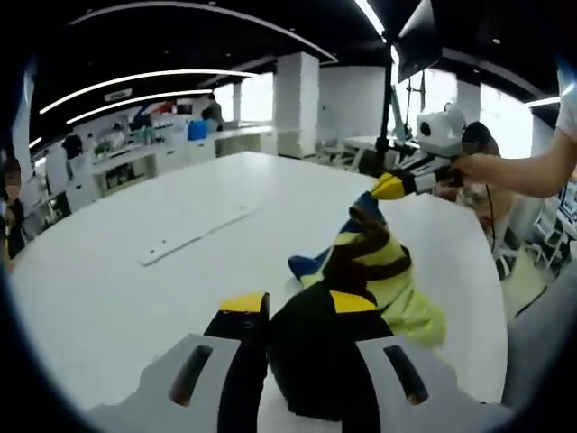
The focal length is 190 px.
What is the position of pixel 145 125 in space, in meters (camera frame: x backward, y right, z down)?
(-3.526, -4.036, -2.335)

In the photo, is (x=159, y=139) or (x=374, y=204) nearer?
(x=374, y=204)

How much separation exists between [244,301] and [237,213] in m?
0.344

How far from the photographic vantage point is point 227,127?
3665mm

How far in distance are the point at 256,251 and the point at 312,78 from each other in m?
4.469

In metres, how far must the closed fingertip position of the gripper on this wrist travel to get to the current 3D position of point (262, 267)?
0.160

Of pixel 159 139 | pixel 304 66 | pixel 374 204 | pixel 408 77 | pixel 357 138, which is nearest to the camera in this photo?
pixel 374 204

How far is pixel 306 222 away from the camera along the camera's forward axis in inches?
15.46

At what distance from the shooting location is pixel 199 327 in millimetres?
173

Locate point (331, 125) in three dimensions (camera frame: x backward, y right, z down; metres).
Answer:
(-4.364, 0.868, -2.168)

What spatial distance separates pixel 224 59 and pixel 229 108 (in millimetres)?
1856

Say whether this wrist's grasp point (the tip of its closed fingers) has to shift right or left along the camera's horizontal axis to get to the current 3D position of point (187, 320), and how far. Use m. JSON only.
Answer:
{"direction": "left", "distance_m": 0.130}

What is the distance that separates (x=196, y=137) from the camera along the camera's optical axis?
202.4 centimetres

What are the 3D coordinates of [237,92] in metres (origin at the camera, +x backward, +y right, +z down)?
(-4.776, -1.782, -3.653)

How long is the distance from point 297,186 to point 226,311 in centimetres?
51.6

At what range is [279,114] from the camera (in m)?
3.931

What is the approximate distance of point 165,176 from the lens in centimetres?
70.1

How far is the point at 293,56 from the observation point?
3.153m

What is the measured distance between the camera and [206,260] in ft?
0.918

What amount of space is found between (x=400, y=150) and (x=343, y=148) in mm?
1855

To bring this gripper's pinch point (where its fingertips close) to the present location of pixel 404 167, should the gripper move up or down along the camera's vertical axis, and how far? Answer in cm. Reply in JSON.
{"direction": "up", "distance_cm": 12.2}

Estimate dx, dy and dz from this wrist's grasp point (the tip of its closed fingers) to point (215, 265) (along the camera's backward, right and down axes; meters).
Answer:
(-0.146, -0.124, 0.031)

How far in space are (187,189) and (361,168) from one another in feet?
6.416

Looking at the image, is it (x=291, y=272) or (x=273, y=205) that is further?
(x=273, y=205)

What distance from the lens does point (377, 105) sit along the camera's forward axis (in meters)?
3.569

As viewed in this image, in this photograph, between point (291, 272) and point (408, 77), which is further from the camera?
point (408, 77)

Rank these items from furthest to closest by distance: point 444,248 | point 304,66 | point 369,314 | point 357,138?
point 304,66
point 357,138
point 444,248
point 369,314
